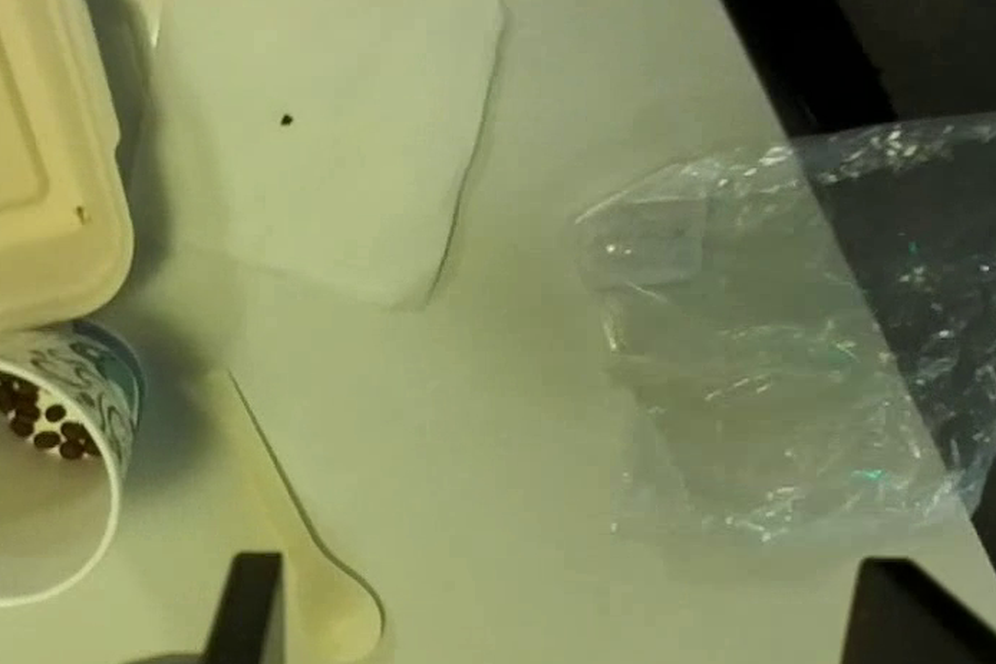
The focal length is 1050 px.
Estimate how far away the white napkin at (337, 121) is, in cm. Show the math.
Physical size ≈ 12.4 cm
Edges: (151, 79), (473, 153)
Apparent size = √((473 − 151)² + (153 − 79)²) = 330 px
Depth = focal length × physical size / apparent size = 1050 × 12.4 / 330 = 39.5 cm
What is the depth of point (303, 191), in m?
0.407
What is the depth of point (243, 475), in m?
0.455
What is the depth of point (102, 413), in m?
0.349
